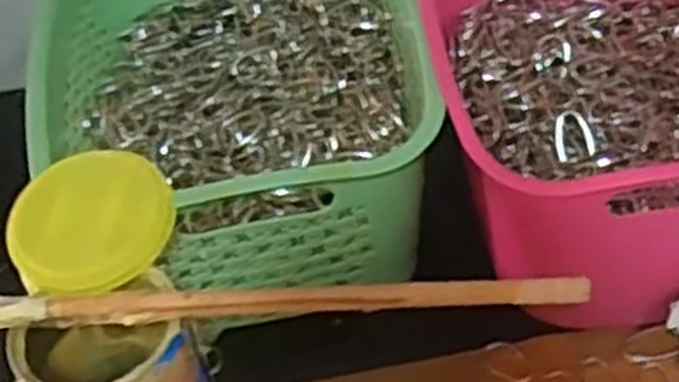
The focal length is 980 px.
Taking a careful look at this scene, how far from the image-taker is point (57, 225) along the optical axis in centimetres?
41.0

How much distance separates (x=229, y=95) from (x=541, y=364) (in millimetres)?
241

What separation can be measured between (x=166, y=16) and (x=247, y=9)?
5.0 cm

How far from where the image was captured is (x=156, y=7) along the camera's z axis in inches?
24.87

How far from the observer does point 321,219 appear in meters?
0.445

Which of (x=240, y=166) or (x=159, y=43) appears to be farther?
(x=159, y=43)

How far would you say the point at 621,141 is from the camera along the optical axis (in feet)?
1.786

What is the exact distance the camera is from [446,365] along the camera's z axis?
0.496m

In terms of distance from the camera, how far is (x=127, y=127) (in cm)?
56.2

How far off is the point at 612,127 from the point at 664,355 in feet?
0.469

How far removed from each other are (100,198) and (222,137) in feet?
0.516

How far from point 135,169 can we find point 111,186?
12 mm

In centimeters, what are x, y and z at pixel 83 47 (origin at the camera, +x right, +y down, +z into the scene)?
(-14.6, -8.2, 58.4)

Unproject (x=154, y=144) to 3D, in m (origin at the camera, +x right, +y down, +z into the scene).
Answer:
(-0.102, -0.026, 0.560)

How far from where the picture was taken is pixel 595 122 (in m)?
0.553

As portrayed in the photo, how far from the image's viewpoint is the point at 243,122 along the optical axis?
56.9 cm

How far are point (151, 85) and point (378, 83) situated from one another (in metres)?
0.131

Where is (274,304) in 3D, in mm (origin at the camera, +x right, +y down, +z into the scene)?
(-24, 44, 381)

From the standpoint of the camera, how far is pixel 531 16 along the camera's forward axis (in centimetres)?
60.9
